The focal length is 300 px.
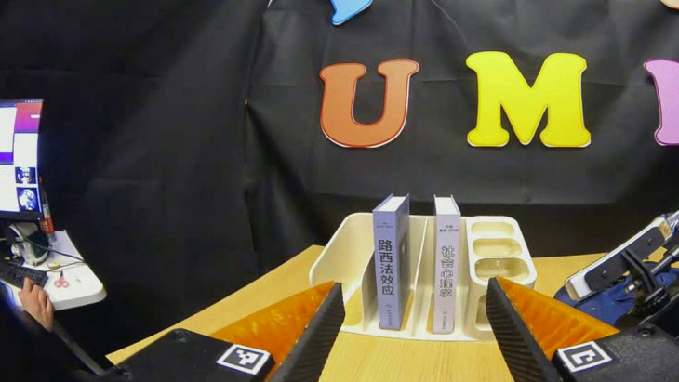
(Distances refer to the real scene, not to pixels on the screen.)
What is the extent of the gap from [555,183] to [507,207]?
0.15m

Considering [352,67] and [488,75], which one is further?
[352,67]

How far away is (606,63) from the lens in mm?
483

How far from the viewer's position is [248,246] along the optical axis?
100.2 centimetres

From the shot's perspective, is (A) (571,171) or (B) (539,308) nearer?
(B) (539,308)

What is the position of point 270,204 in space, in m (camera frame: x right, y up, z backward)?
(-0.238, -0.057, -0.987)

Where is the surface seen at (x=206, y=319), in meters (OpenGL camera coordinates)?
(-0.258, -0.264, -0.453)

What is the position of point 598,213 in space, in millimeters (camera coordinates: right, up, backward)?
(680, -94, -565)

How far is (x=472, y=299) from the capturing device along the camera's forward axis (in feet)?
1.21

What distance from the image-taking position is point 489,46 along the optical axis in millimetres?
659

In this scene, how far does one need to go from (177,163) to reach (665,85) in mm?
1461

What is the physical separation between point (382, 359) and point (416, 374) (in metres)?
0.06

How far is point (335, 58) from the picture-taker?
33.59 inches

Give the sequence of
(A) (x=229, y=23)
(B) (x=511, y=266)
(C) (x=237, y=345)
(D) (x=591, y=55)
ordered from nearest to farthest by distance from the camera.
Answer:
1. (C) (x=237, y=345)
2. (B) (x=511, y=266)
3. (D) (x=591, y=55)
4. (A) (x=229, y=23)

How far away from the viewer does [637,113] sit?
0.45 meters

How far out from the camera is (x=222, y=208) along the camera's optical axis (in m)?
0.93

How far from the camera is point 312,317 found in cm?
11.8

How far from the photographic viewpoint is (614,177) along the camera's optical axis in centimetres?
52.4

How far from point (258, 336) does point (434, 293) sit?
366 mm

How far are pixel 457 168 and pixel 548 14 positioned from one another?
24.41 inches

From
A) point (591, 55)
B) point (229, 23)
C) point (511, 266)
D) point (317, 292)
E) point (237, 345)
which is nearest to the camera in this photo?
point (237, 345)

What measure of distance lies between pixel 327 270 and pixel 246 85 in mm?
792

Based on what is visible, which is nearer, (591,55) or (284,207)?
(591,55)
